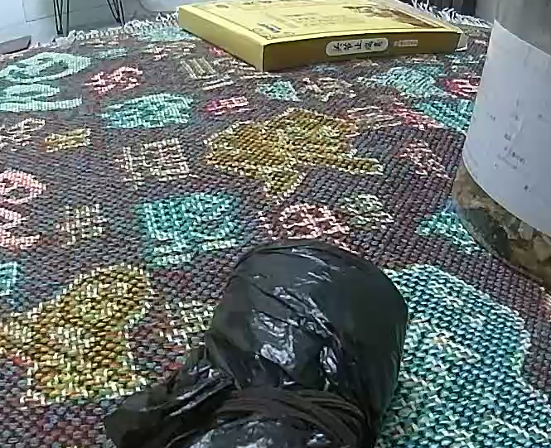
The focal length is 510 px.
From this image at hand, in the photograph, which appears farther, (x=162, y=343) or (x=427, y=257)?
(x=427, y=257)

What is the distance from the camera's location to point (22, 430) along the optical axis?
0.340 feet

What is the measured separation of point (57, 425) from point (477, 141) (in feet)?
0.517

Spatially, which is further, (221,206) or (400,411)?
(221,206)

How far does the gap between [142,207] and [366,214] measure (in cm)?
7.8

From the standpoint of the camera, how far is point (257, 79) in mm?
294

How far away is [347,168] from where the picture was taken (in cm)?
20.9

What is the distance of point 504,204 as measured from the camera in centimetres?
15.9

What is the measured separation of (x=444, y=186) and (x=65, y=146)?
0.165 metres

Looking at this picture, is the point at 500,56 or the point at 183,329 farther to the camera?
the point at 500,56

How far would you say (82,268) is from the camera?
5.92 inches

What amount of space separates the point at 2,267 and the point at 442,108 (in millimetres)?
244

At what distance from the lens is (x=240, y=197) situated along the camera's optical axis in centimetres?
18.5

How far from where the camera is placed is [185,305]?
13.9cm

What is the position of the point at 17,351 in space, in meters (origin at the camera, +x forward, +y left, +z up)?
(0.123, 0.070, -0.031)

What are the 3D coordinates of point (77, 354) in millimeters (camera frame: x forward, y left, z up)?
(123, 52, -32)

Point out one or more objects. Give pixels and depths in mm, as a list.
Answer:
- flat yellow box [316,28]: 344 mm
- patterned tablecloth [84,181]: 193 mm

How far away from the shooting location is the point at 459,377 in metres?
0.124
